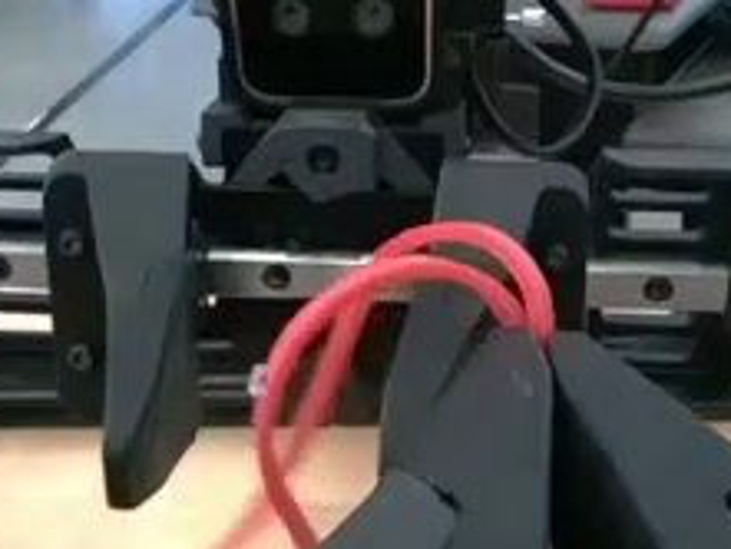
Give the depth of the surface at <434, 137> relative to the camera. 233 millimeters
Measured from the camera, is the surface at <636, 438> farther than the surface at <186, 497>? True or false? false
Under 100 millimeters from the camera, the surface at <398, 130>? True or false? false
